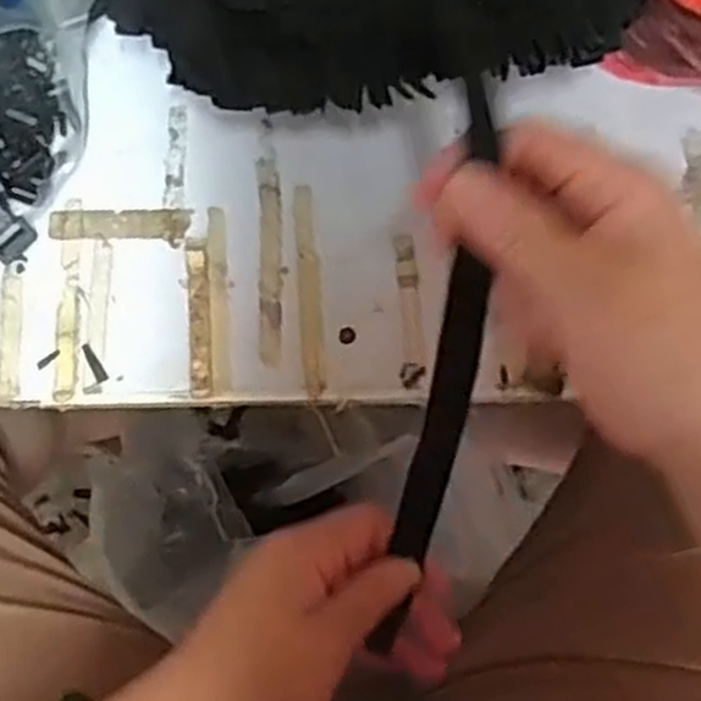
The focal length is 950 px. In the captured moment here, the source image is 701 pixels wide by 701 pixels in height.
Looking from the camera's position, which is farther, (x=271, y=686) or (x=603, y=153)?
(x=271, y=686)

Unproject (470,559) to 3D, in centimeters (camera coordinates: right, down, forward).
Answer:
(8.9, 15.7, 76.2)

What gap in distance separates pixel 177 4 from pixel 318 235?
12.8cm

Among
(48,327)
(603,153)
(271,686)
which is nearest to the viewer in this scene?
(603,153)

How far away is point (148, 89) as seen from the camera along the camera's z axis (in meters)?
0.456

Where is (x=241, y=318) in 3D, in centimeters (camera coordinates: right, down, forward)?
(-5.2, -1.6, 44.3)

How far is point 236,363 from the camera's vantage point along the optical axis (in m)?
0.438

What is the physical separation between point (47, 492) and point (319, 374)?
80.4cm

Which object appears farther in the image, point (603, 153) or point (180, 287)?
point (180, 287)

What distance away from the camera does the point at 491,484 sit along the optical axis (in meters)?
0.761

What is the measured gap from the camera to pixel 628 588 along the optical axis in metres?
0.565

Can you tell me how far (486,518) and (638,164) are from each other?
0.493 metres

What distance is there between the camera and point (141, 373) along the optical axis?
43.5cm

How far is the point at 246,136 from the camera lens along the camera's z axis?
457mm

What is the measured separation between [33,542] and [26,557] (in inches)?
0.80

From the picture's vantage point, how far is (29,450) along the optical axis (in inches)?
26.51

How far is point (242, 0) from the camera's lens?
0.375 meters

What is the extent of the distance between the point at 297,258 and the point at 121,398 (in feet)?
0.345

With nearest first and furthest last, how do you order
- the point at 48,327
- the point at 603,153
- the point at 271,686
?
the point at 603,153 < the point at 271,686 < the point at 48,327

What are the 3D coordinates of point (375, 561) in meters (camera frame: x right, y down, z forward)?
(0.009, 0.086, 0.408)

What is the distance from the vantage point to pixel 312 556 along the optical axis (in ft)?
1.293

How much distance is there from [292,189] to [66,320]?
125 mm

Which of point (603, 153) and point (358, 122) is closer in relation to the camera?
point (603, 153)
